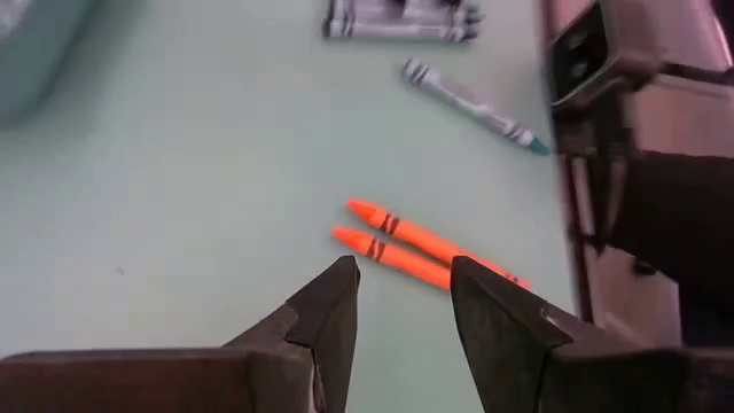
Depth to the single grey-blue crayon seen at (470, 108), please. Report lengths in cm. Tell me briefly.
20.0 centimetres, roughly.
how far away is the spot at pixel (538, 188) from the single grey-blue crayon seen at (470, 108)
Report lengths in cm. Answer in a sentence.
It's about 5.6 centimetres.
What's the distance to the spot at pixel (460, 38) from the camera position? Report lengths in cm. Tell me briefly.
21.5 centimetres, roughly.
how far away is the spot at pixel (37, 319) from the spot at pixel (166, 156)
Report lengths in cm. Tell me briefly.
roughly 7.3 centimetres
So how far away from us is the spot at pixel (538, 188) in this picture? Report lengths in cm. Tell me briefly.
About 19.4 centimetres from the camera.
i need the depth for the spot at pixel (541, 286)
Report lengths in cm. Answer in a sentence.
The depth is 17.5 centimetres.
